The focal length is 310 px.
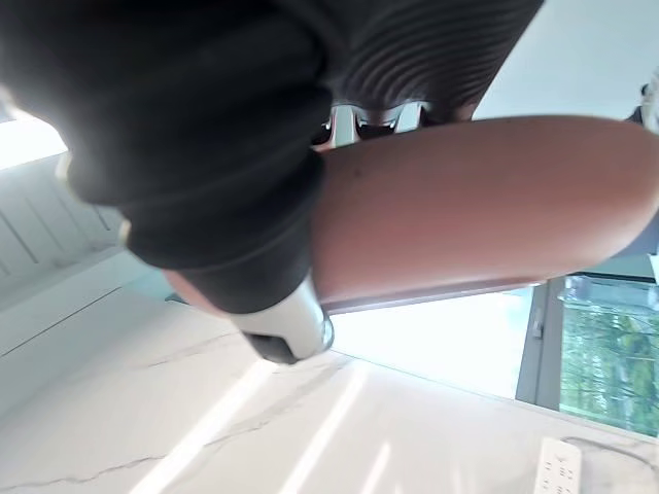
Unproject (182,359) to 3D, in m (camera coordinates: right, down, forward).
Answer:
(-0.426, 0.307, 0.960)

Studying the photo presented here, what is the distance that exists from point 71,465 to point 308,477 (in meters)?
0.558

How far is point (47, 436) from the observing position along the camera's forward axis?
783 millimetres

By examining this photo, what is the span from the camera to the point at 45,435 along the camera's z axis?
78.4 centimetres

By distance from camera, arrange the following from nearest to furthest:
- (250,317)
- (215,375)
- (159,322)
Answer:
(250,317), (215,375), (159,322)

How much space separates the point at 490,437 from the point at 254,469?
54.5cm

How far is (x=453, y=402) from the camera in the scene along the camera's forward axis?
0.807 m

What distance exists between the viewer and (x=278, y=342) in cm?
8.7

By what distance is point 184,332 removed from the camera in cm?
104.7

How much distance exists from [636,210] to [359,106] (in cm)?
8.1

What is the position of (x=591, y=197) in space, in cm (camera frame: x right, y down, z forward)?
(7.2, -1.7, 8.3)

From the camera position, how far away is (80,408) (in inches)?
33.32

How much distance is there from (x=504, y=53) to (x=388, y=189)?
0.039m

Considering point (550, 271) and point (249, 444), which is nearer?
point (550, 271)

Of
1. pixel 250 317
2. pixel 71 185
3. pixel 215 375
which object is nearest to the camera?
pixel 71 185

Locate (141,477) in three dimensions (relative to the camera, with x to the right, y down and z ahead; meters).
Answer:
(-0.400, 0.484, 0.691)

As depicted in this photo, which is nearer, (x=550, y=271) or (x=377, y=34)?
(x=377, y=34)

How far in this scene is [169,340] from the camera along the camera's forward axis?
1028 mm

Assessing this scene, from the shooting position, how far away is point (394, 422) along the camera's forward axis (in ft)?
2.541

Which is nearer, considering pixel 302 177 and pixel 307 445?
pixel 302 177

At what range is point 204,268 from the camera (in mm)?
62

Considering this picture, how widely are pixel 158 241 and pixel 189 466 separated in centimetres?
84.5

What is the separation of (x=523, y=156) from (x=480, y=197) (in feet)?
0.050
